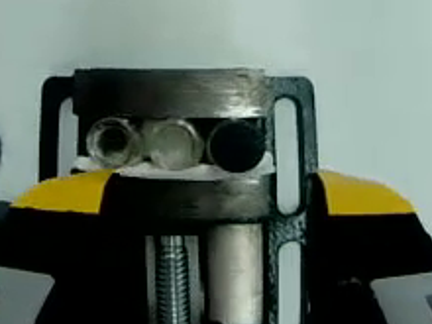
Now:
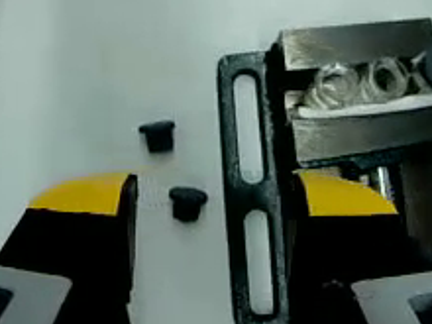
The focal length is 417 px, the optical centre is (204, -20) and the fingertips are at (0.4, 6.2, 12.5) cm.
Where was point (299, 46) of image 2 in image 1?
[90, 89]
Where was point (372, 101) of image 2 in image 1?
[158, 164]
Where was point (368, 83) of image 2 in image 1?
[150, 145]
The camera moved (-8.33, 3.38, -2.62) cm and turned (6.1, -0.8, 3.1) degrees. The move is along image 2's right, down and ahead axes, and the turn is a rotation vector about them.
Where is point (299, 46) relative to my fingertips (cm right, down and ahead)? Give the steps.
Match in image 1: (90, 89)
Lens distortion: small
With the camera's turn undone = (90, 89) rotated by (-6.1, 0.8, -3.1) degrees = (100, 144)
Parallax in x = 100 - 299 = -199 px
Pixels from centre = 100 - 204 = -104 px
Depth = (focal length · move right - pixels from centre · move ahead) / parallax = (417 · (-8.33) - (-104) · (-2.62)) / (-199) = (-3473.61 - 272.48) / (-199) = -3746.09 / (-199) = 18.8 cm
Right of the camera = (x - centre x) · depth / focal length = (299 - 204) · 18.8 / 417 = 4.3 cm
Down from the camera = (y - centre y) · depth / focal length = (46 - (-20)) · 18.8 / 417 = 3.0 cm
Offset = (right, down, depth) - fingertips = (4.3, 3.0, 18.8) - (0.4, 6.2, 12.5) = (3.9, -3.2, 6.3) cm
Between the fingers? no
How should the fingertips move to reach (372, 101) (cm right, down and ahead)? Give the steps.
Match in image 1: (158, 164)
Lens distortion: too large to triangulate
Estimated depth ≈ 16.2 cm
Right of the camera ≈ 7.1 cm
Down from the camera ≈ 5.1 cm
Offset = (right, down, depth) - fingertips = (7.1, 5.1, 16.2) - (0.4, 6.2, 12.5) = (6.7, -1.1, 3.7) cm
Between the fingers? no
